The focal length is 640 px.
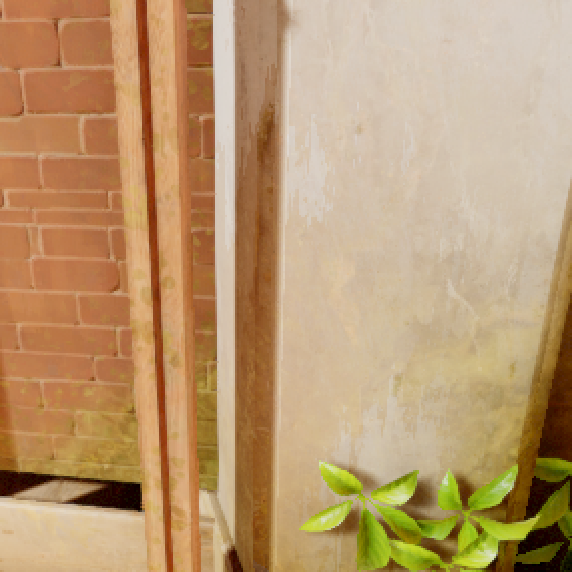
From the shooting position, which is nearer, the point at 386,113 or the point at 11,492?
the point at 386,113

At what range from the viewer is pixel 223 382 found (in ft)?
6.72

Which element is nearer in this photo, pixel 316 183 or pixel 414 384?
pixel 316 183

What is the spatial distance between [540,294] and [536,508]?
0.85 meters

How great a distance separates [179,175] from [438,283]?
24.9 inches

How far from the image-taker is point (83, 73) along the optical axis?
5.35 ft

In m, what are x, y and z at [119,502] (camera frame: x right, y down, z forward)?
(-0.74, 0.91, 2.84)

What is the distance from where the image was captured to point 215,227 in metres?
1.86

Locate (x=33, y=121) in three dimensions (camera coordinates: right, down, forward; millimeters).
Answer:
(-721, -469, 1691)

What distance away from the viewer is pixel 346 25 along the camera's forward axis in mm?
1241

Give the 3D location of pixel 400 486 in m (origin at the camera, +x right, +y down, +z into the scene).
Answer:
(0.26, 0.48, 1.78)

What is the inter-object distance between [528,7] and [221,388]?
4.46ft

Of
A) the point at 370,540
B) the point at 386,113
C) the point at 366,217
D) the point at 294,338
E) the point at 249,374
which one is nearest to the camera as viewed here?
the point at 386,113

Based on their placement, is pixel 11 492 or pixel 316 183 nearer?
pixel 316 183

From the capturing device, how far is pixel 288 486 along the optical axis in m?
1.82

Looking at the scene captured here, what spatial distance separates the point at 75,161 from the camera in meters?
1.75

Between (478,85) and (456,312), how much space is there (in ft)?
1.68

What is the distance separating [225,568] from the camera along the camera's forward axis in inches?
85.9

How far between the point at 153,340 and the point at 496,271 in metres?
0.76

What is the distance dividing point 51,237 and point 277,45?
3.23 ft

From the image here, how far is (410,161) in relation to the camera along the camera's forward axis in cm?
138

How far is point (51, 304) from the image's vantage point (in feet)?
6.52

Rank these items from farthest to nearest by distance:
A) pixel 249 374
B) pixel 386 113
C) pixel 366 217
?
pixel 249 374 → pixel 366 217 → pixel 386 113
